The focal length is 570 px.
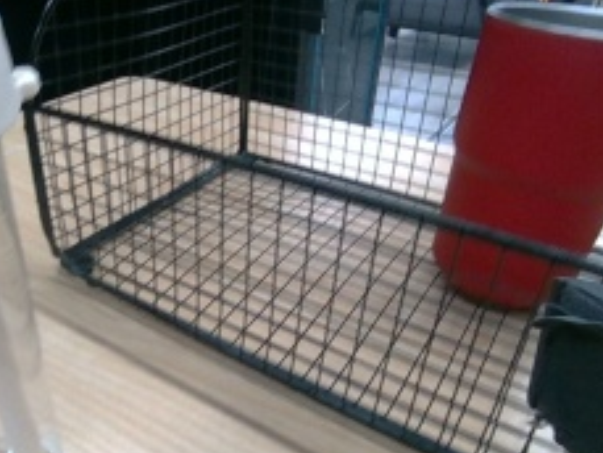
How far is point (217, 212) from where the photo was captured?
1.320ft

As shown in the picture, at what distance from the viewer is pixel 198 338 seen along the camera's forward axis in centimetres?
27.9

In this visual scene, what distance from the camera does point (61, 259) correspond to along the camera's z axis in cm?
31.1

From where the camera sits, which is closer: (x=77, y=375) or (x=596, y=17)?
(x=77, y=375)

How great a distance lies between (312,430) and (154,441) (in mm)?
66

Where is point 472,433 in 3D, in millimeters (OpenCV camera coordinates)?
(69, 86, 246)

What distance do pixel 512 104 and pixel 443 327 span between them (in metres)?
0.112

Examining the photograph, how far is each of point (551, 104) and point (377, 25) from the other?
6.330 ft

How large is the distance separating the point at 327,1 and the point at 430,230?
1.290 m

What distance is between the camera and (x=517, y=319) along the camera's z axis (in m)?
0.316

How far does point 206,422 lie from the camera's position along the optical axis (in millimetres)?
236

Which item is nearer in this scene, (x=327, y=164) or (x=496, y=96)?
(x=496, y=96)

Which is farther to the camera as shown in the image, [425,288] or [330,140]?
[330,140]

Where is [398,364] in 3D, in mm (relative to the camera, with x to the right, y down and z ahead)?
(45, 65, 277)

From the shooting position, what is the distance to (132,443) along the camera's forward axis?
0.223m

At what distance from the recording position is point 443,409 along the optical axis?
256 millimetres

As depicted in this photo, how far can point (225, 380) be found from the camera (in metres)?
0.260
